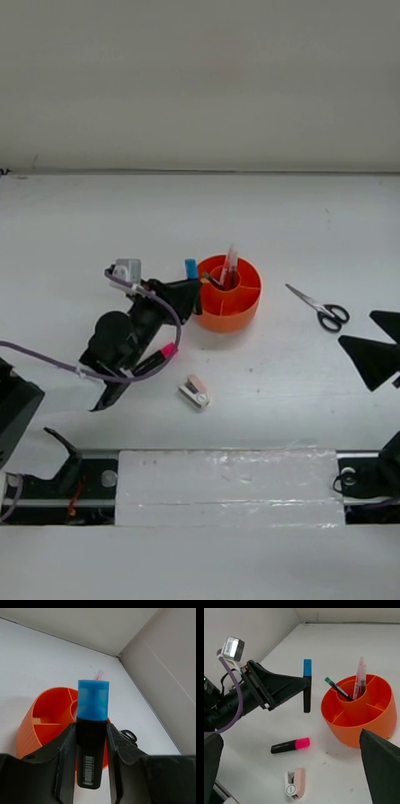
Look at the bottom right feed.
Along where the gripper points, the separation between its tips and the thin black pen @ (x=337, y=688) is 26 cm.
The side-to-side move that centers the gripper on the thin black pen @ (x=337, y=688) is 9 cm right.
Distance from the fingertips to the pink pen @ (x=359, y=679): 35 cm.
